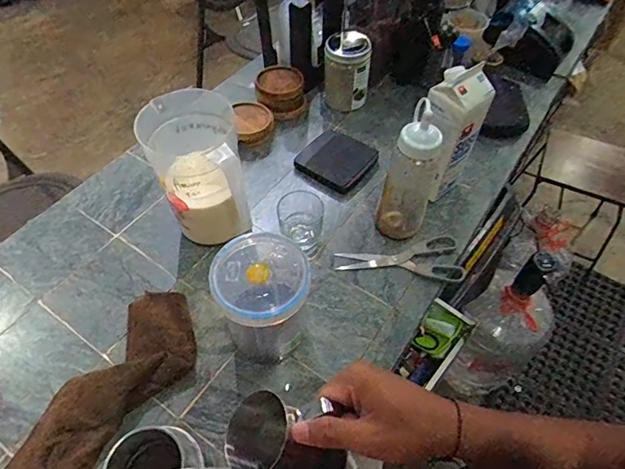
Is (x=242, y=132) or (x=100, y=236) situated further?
(x=242, y=132)

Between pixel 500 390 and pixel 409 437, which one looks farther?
pixel 500 390

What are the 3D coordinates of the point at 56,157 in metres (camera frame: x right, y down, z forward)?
(-1.350, -0.403, 2.320)

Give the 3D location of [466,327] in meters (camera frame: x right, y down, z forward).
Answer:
(0.298, 0.181, 0.855)

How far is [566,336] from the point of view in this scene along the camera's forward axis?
5.568 ft

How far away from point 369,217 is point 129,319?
0.416 metres

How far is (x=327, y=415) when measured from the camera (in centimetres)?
35.0

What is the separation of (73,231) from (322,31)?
69.6cm

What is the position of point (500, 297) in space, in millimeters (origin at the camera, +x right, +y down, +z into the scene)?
(549, 185, 1286)

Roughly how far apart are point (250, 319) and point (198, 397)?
0.579ft

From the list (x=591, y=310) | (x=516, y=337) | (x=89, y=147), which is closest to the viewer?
(x=516, y=337)

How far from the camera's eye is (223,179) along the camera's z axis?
58.1 cm

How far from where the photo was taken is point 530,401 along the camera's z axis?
1555 mm

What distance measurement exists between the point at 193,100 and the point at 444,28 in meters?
0.493

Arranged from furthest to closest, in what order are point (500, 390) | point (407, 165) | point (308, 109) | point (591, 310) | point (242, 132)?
point (591, 310)
point (500, 390)
point (308, 109)
point (242, 132)
point (407, 165)

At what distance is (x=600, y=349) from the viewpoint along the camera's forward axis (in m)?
1.718

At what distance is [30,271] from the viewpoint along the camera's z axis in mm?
703

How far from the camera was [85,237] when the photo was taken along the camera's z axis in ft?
2.444

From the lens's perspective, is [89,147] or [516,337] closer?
[516,337]

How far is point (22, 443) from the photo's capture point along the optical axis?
557mm

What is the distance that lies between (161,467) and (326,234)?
0.415 metres

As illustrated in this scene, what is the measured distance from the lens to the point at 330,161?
32.73 inches

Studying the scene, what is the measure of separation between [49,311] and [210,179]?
12.93 inches
